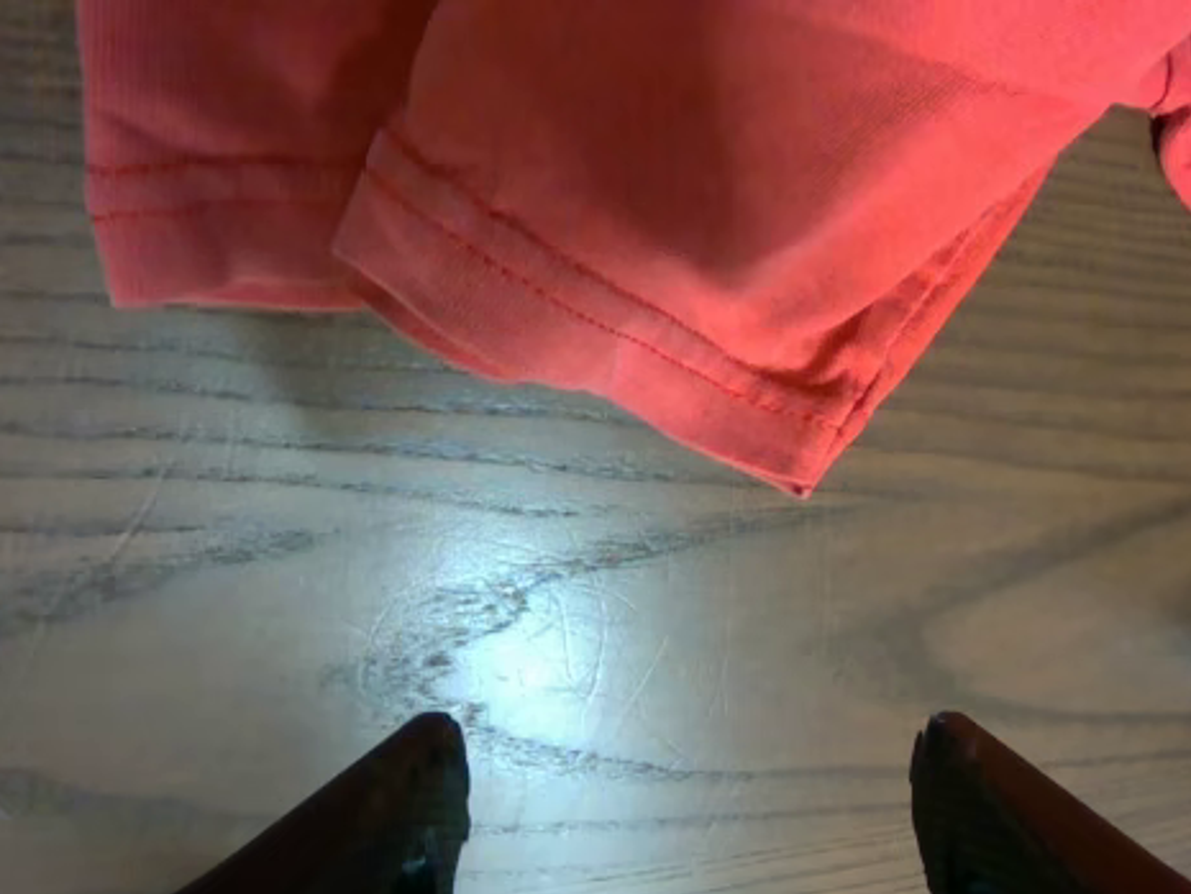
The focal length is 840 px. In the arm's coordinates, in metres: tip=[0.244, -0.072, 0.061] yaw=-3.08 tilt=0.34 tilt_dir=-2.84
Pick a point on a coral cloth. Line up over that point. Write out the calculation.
Coral cloth: at (664, 201)
Spot straight below the gripper: (565, 501)
Gap right in the picture ≈ 0.012 m
Gap up in the picture ≈ 0.057 m
Picture right, in the arm's axes = (cos(yaw), sin(yaw)) = (cos(-3.08), sin(-3.08)) = (-0.998, -0.062)
Picture up, in the arm's axes = (-sin(yaw), cos(yaw)) = (0.062, -0.998)
Move = gap right * picture right + gap up * picture up = 0.012 * (-0.998, -0.062) + 0.057 * (0.062, -0.998) = (-0.008, -0.058) m
New position = tip + move = (0.244, -0.072) + (-0.008, -0.058) = (0.236, -0.130) m
Distance to move = sqrt((-0.008)^2 + (-0.058)^2) = 0.059 m
Lined up before the move (within 0.02 m)? 0.059 >= 0.02, so no
